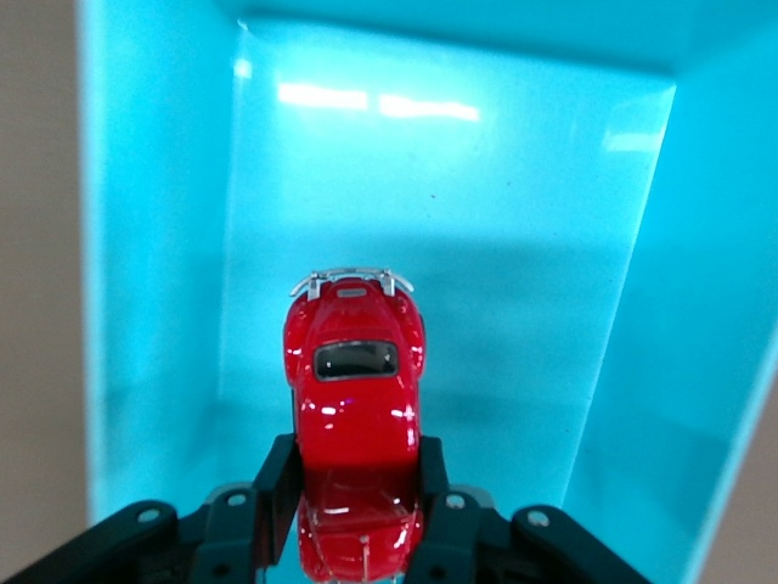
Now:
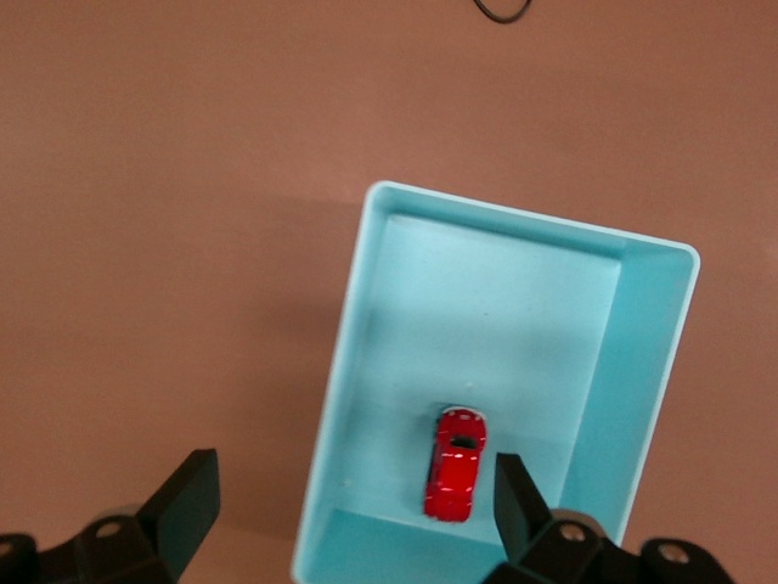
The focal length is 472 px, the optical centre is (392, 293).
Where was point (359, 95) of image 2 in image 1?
out of view
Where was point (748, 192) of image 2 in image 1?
out of view
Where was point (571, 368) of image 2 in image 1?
[586, 282]
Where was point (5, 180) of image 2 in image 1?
out of view
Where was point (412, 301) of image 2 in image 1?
[302, 181]
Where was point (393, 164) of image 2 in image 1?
out of view
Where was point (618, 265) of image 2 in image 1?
[670, 88]
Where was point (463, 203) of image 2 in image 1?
out of view
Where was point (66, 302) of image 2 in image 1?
out of view
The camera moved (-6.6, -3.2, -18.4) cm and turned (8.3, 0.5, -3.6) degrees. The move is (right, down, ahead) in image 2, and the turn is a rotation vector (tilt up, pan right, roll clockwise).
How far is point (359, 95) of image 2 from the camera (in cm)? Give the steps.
Same point in image 1: out of view, so can't triangulate
Depth ≈ 42.0 cm
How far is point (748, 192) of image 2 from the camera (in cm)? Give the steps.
Same point in image 1: out of view, so can't triangulate
Depth ≈ 41.5 cm
